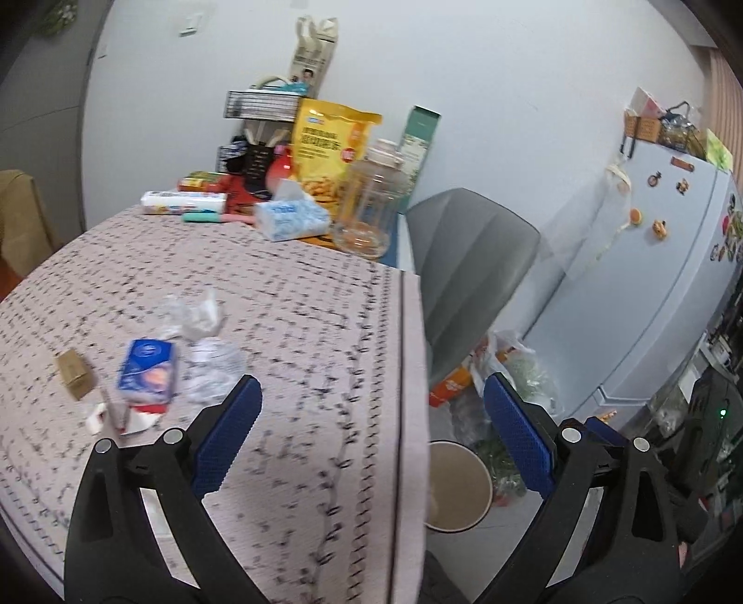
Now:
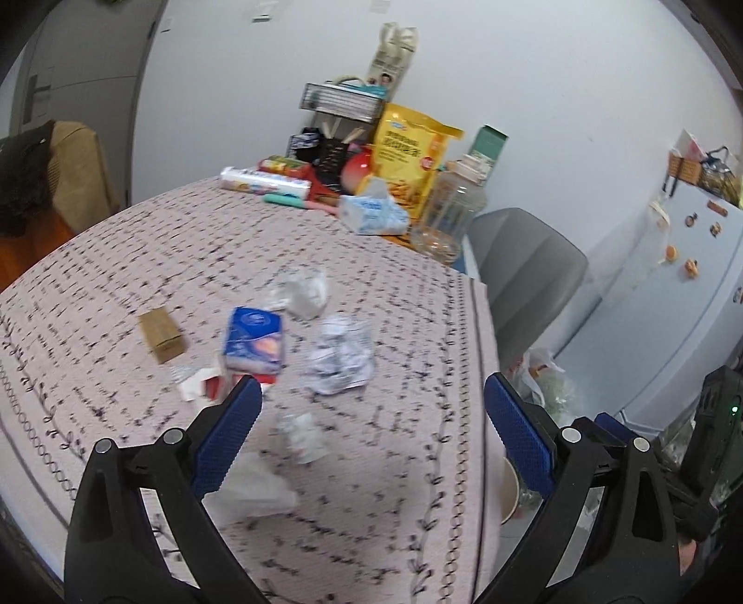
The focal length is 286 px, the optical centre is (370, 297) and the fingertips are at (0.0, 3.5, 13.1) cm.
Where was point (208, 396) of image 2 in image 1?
[105, 430]
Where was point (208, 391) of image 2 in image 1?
[104, 425]
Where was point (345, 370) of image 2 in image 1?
[211, 399]
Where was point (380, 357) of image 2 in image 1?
[274, 375]
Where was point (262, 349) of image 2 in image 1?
[150, 380]
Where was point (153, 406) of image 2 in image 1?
[73, 440]
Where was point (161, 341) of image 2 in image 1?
[71, 380]
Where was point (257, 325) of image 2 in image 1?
[148, 356]
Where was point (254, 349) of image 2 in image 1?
[143, 381]
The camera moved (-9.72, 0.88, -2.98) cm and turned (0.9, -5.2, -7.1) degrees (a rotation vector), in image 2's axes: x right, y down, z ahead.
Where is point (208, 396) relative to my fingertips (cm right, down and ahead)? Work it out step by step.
Same point in image 1: (105, 430)
Lens distortion: too large to triangulate
Depth ~ 19.7 cm
Right of the camera ~ -13.3 cm
Down from the camera ~ 8.1 cm
Offset = (right, down, depth) - fingertips = (-13.3, 8.1, 19.7) - (0.0, 3.5, 13.1) = (-13.3, 4.6, 6.6) cm
Between the fingers? no
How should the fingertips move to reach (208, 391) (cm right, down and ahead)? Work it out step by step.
Same point in image 1: (104, 425)
Lens distortion: too large to triangulate
Depth ~ 19.4 cm
Right of the camera ~ -13.0 cm
Down from the camera ~ 7.6 cm
Offset = (right, down, depth) - fingertips = (-13.0, 7.6, 19.4) - (0.0, 3.5, 13.1) = (-13.0, 4.1, 6.3) cm
Between the fingers? no
